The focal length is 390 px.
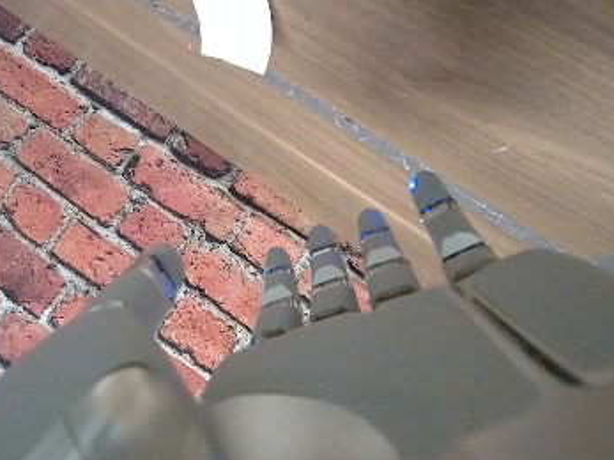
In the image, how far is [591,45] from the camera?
0.528 feet

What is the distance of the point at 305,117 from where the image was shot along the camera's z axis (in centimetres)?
32.5

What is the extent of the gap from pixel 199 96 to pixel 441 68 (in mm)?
284

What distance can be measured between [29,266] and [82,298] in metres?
0.088

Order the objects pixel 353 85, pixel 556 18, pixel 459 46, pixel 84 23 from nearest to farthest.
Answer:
1. pixel 556 18
2. pixel 459 46
3. pixel 353 85
4. pixel 84 23

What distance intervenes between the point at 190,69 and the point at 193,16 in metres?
0.088

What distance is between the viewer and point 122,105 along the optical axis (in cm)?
56.0

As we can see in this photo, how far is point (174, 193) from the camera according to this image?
1.776 ft

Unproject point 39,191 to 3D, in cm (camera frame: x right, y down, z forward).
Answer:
(-38.5, -5.0, 51.7)

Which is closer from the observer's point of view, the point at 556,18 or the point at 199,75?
the point at 556,18

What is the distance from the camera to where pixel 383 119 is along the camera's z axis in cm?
27.1

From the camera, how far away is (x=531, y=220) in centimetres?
27.7

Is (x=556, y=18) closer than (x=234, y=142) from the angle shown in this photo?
Yes

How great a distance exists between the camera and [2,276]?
0.488 meters

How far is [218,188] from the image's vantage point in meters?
0.551

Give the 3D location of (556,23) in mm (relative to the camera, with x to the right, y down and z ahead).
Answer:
(92, -71, 160)

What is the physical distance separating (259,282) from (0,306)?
350 mm

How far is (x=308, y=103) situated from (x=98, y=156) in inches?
15.27

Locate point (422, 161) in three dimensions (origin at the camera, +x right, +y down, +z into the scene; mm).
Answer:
(78, -44, 289)

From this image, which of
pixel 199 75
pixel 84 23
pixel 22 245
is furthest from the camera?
pixel 22 245

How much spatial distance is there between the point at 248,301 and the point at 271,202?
0.430 feet

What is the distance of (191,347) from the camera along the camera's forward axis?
50.2 centimetres

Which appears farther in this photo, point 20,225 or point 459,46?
point 20,225
